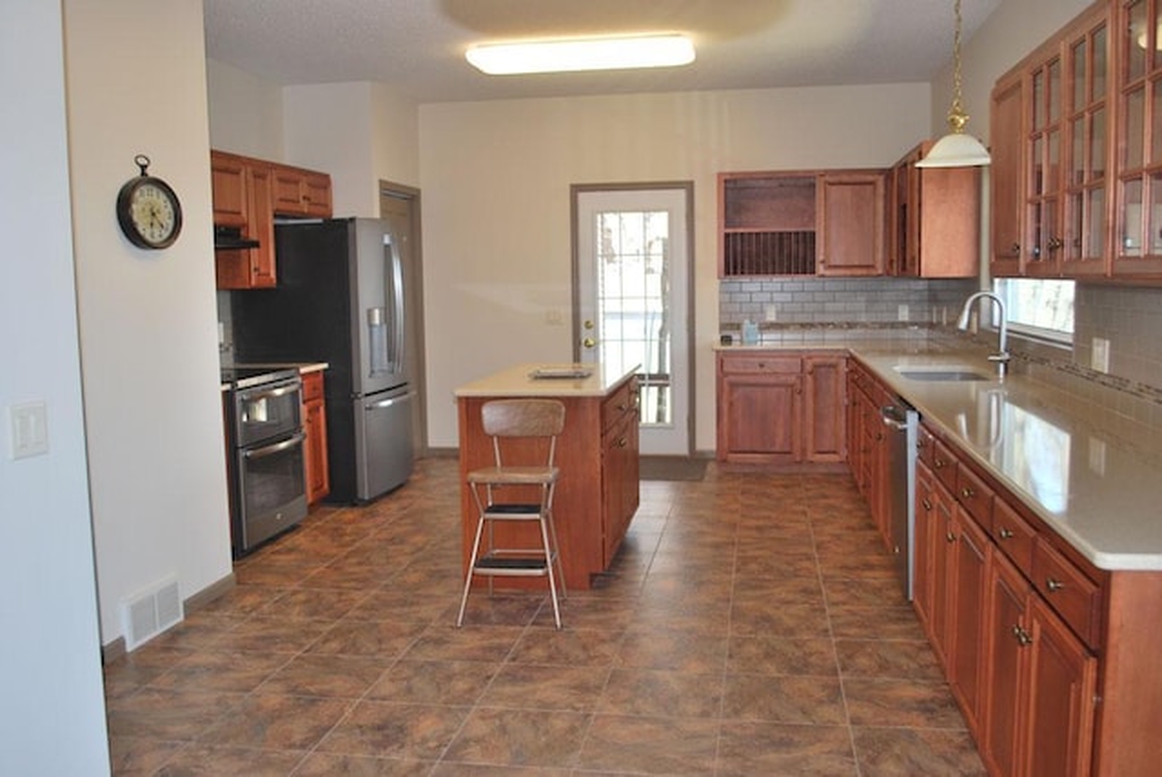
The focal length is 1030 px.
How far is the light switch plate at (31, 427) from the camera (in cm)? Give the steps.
Opposite edges: (28, 402), (28, 458)
Real size ≈ 12.3 cm
Apparent size = 458 − 402 = 56 px
Distance from the camera = focal length × real size ÷ apparent size = 1030 × 12.3 ÷ 56 = 226.2 cm
